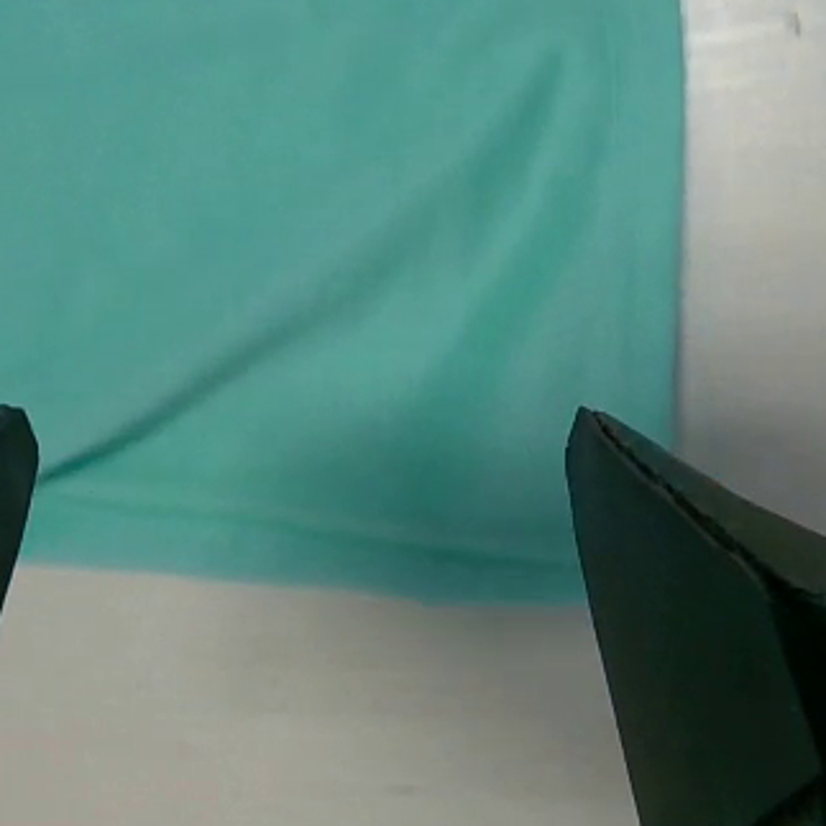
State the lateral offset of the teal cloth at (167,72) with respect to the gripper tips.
Measured left/right from the fingertips, the teal cloth at (167,72) sits 37 millimetres to the left.
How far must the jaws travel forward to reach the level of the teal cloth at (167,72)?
In the gripper's forward direction, the gap from the tips to the teal cloth at (167,72) measures 121 millimetres.
